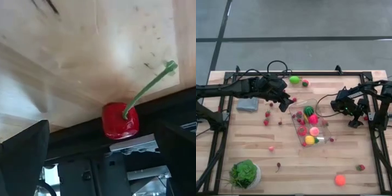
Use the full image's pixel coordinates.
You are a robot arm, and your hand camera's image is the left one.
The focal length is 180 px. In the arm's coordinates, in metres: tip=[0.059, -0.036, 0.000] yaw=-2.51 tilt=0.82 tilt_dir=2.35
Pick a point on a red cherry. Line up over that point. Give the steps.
Red cherry: pixel (120, 120)
Spot straight below the gripper: (107, 126)
Offset right in the image ~ 0.006 m
Offset up in the image ~ 0.009 m
Image right, in the arm's axes = (cos(yaw), sin(yaw)) = (cos(-2.51), sin(-2.51)) = (-0.807, -0.590)
Image up, in the arm's axes = (-sin(yaw), cos(yaw)) = (0.590, -0.807)
Move = offset right * image right + offset up * image up = 0.006 * (-0.807, -0.590) + 0.009 * (0.590, -0.807) = (0.000, -0.011) m
Goal = tip + move = (0.059, -0.036) + (0.000, -0.011) = (0.059, -0.047) m
Distance to move = sqrt(0.000**2 + (-0.011)**2) = 0.011 m
Lined up before the move (within 0.02 m)? 0.011 < 0.02, so yes
